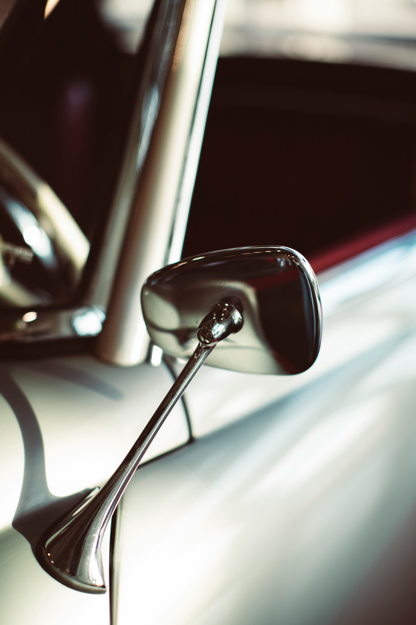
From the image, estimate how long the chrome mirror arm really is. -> roughly 0.190m
